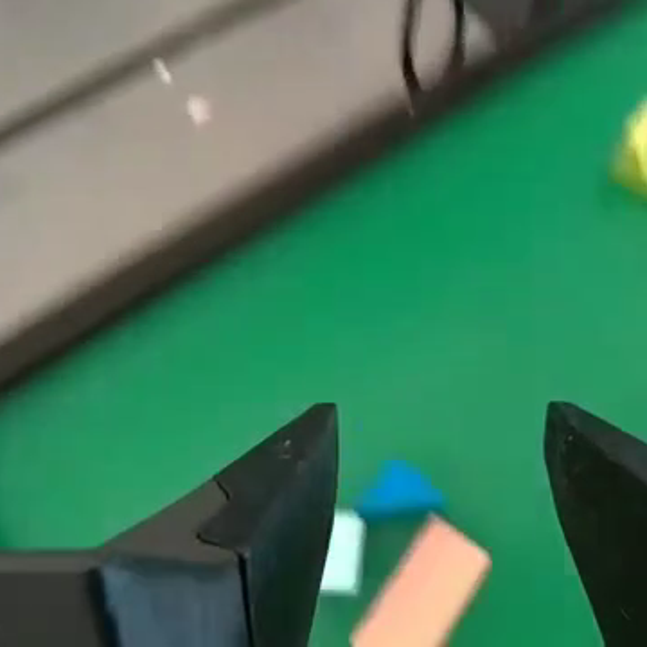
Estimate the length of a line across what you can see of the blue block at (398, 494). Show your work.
True span: about 2.4 cm
Edges: (394, 460), (401, 515)
Span in the image = sqrt((401 - 394)^2 + (515 - 460)^2) = 55 px
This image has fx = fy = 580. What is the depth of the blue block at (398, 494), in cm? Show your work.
Distance from the camera = focal length * true span / span in the image = 580 * 2.4 / 55 = 25.3 cm
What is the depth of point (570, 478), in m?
0.093
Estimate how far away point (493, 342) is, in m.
0.281
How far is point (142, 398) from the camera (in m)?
0.273
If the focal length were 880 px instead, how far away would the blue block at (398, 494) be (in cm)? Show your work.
Distance from the camera = focal length * true span / span in the image = 880 * 2.4 / 55 = 38.4 cm
